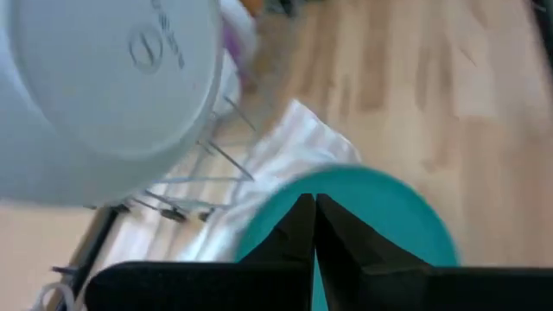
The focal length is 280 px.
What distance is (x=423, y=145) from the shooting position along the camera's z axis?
0.36m

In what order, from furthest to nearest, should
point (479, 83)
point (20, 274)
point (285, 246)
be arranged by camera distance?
1. point (20, 274)
2. point (479, 83)
3. point (285, 246)

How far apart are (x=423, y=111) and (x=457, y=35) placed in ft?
0.48

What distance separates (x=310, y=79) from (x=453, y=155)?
0.931 feet

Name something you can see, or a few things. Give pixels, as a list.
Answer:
- white underside (95,95)

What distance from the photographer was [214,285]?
0.04 metres

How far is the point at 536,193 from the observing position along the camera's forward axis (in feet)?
0.93

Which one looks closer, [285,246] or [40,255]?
[285,246]

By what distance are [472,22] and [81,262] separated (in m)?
0.82

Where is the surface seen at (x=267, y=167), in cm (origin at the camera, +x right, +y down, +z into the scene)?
(-1.7, 1.3, 42.6)

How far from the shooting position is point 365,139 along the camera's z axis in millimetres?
406

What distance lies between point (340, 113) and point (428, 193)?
7.24 inches

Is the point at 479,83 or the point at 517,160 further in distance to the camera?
the point at 479,83

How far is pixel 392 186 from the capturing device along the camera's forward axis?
320 mm

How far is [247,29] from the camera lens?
47.6cm

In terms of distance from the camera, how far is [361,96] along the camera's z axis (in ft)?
1.48

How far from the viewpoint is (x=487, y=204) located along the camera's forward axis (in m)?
0.30

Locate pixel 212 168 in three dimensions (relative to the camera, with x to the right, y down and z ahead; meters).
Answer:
(-0.127, 0.020, 0.532)
